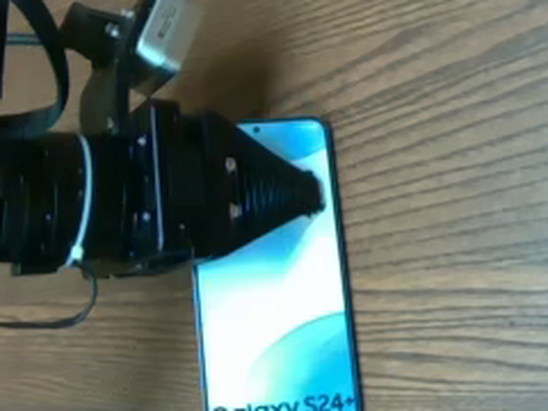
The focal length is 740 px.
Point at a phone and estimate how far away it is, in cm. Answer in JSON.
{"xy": [275, 309], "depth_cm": 37.2}
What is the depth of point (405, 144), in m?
0.368
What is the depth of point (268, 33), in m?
0.426
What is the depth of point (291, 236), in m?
0.377
